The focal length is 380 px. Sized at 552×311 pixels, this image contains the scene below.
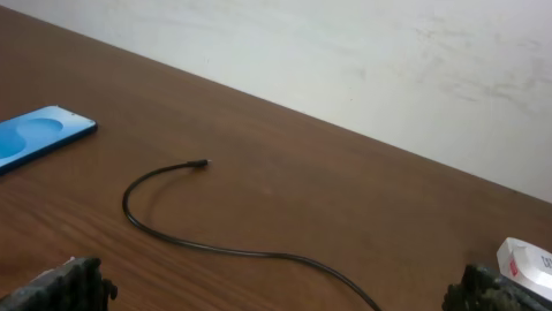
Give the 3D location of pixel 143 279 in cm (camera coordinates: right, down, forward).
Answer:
(-10.3, 9.7, 29.7)

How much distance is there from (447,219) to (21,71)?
2.075 feet

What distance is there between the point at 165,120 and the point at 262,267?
27.9 centimetres

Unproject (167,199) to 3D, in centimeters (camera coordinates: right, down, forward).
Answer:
(-11.0, 4.5, 38.4)

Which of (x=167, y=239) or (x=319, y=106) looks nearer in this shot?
(x=167, y=239)

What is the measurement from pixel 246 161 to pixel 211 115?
0.130 m

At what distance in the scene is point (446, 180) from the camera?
0.559 m

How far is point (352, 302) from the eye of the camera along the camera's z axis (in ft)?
1.059

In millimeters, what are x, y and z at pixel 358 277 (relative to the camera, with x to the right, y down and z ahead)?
(77, 113, 350)

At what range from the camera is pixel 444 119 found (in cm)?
57.1

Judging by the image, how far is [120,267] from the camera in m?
0.302

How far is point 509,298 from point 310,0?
0.562m

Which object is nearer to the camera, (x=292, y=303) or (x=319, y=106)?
(x=292, y=303)

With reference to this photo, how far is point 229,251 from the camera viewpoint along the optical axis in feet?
1.116

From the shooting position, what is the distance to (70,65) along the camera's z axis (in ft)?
2.005

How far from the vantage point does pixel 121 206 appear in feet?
1.185

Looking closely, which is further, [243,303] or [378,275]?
[378,275]

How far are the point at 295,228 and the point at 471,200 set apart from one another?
28.8 cm

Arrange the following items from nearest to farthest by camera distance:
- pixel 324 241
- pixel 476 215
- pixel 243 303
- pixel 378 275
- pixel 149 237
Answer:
pixel 243 303 → pixel 149 237 → pixel 378 275 → pixel 324 241 → pixel 476 215

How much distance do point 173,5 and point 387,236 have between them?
20.69 inches

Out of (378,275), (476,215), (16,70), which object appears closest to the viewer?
(378,275)

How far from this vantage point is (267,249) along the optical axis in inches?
13.98

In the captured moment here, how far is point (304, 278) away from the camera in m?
0.334
